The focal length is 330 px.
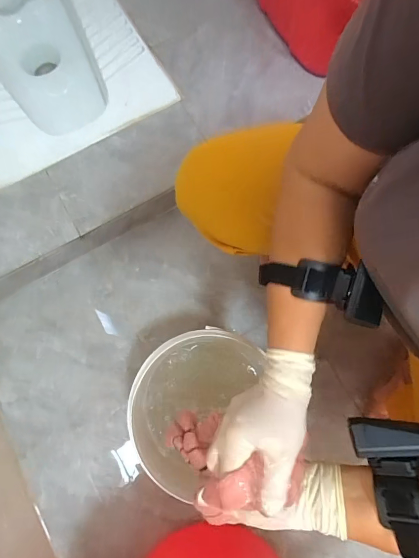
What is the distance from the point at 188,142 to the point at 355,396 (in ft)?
1.95

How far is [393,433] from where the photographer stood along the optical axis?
0.32m

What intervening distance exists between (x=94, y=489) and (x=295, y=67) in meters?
0.89

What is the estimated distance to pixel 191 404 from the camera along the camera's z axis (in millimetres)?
510

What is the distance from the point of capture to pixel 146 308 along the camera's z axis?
65.7 cm

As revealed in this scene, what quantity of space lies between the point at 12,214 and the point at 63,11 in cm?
54.0

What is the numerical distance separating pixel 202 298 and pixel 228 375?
182 millimetres

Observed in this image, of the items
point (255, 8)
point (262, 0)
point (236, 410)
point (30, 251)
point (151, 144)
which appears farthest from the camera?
point (262, 0)

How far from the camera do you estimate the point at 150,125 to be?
25.16 inches

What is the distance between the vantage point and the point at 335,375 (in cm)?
67.9

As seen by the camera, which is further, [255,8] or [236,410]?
[255,8]

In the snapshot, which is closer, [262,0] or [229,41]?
[229,41]

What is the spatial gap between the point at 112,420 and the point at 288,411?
42.7 centimetres

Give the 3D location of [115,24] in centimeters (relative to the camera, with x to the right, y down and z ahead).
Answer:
(-20.2, -54.2, 68.7)

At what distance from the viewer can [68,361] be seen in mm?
626

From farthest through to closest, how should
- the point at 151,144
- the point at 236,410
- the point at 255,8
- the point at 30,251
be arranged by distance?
1. the point at 255,8
2. the point at 151,144
3. the point at 30,251
4. the point at 236,410

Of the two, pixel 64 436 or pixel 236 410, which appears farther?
pixel 64 436

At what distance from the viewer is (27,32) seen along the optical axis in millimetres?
770

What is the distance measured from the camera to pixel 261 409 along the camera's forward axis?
12.01 inches

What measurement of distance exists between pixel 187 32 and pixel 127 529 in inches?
39.75

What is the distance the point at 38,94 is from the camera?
0.86 meters

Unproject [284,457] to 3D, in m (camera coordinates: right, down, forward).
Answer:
(0.063, 0.154, 0.291)

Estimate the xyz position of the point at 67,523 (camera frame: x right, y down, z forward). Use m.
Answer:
(-0.252, 0.433, 0.560)
